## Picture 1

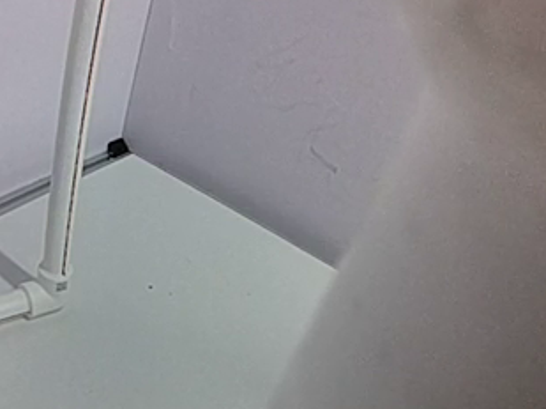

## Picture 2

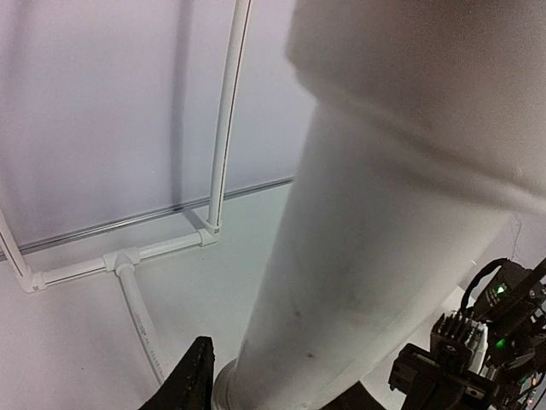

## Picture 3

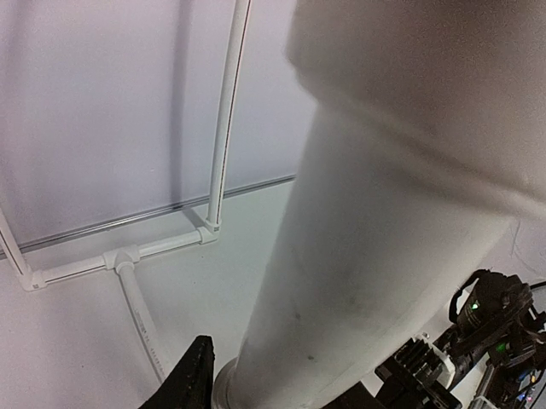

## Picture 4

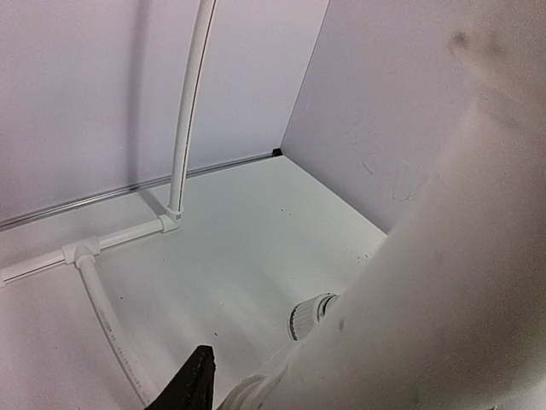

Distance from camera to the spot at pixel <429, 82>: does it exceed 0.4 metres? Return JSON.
{"answer": true}
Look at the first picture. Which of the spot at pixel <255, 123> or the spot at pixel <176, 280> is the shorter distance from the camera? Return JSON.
{"answer": "spot at pixel <176, 280>"}
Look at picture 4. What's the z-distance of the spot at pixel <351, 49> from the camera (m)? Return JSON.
{"answer_m": 0.695}
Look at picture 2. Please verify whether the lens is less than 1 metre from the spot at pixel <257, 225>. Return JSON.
{"answer": true}
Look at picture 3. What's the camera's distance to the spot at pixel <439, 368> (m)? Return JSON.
{"answer_m": 0.152}
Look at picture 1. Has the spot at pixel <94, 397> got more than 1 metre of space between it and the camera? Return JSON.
{"answer": false}
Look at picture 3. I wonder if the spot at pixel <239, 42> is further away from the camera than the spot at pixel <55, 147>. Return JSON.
{"answer": false}
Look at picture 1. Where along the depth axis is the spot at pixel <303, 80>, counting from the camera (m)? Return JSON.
{"answer_m": 0.741}
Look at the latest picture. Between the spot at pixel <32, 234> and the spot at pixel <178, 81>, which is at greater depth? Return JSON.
{"answer": "spot at pixel <178, 81>"}
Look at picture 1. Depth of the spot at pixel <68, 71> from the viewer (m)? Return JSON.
{"answer_m": 0.401}
